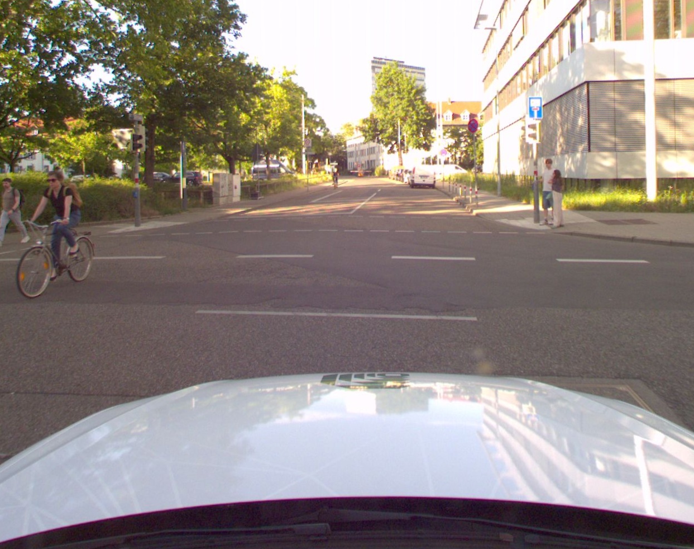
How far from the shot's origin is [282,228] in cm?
1503

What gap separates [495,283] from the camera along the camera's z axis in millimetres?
7401

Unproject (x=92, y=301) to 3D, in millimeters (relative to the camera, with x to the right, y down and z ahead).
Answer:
(-3190, 294, 7058)

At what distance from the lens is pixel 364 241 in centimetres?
1194

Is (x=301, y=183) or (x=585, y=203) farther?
(x=301, y=183)

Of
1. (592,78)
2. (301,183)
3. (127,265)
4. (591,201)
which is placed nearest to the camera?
(127,265)

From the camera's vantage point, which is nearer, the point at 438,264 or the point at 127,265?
the point at 438,264

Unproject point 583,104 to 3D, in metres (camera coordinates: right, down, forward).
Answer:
(10.97, -7.71, 23.93)

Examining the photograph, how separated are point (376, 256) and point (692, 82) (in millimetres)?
20287

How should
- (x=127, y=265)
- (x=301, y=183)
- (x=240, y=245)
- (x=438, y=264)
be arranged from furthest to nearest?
(x=301, y=183), (x=240, y=245), (x=127, y=265), (x=438, y=264)

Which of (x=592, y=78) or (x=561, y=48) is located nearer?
(x=592, y=78)

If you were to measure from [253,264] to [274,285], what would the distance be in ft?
6.14

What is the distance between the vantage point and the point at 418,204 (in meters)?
23.9

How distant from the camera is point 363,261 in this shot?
9.26m

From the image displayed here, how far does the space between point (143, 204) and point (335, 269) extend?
13650 mm

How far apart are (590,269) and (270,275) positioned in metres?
4.83

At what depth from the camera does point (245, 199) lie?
29389mm

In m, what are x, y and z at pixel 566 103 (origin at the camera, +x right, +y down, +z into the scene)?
(11.25, -8.53, 26.39)

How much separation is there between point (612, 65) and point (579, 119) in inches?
122

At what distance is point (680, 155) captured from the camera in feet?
73.8

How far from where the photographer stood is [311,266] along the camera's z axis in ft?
29.6

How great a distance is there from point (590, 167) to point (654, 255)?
14963 mm

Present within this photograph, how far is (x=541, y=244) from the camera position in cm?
1114
